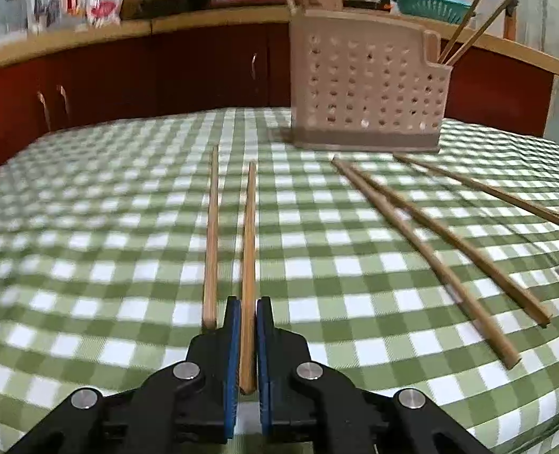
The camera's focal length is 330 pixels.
Q1. Distance between the green checked tablecloth at [90, 256] and the holder at [365, 86] please
Reply in plain English.
A1. Approximately 29.3cm.

Q2. how far is it the spot at [134, 245] to the spot at [300, 191]
Reply in plain English.
A2. Straight line: 13.6cm.

Q3. Depth to the green checked tablecloth at [90, 256], please. Reply in plain English.
A3. Roughly 18.3cm from the viewpoint.

Q4. How far into the scene is the holder at [365, 86], counting from the camera? Reply in plain English.
A4. Depth: 30.7cm.

Q5. Find the depth of the spot at [309, 329]. Reply in plain English.
A5. 15.0cm or so.

